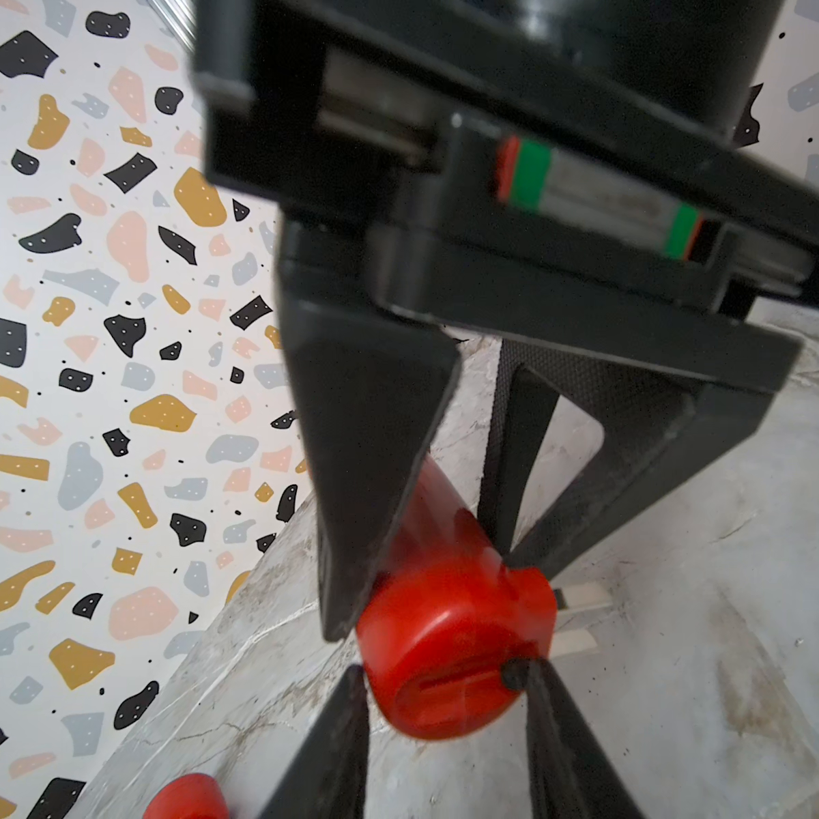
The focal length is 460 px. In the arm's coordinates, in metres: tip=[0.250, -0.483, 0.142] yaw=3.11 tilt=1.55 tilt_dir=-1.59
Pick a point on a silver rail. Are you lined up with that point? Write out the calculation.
Silver rail: pixel (599, 194)
Spot straight below the gripper: (446, 685)
Error right in the picture ≈ 0.064 m
Error up in the picture ≈ -0.005 m (measured in the arm's xy plane; from this camera angle, the point appears above the landing spot)
Picture right, in the arm's axes = (cos(yaw), sin(yaw)) = (cos(3.11), sin(3.11)) = (-1.000, 0.032)
Picture up, in the arm's axes = (-sin(yaw), cos(yaw)) = (-0.032, -1.000)
Move = error right · picture right + error up · picture up = 0.064 · (-1.000, 0.032) + (-0.005) · (-0.032, -1.000) = (-0.064, 0.007) m
Target = tip + move = (0.250, -0.483) + (-0.064, 0.007) = (0.186, -0.476) m
Length of the move = √((-0.064)² + 0.007²) = 0.064 m
Lined up (within 0.02 m)? 0.064 ≥ 0.02, so no
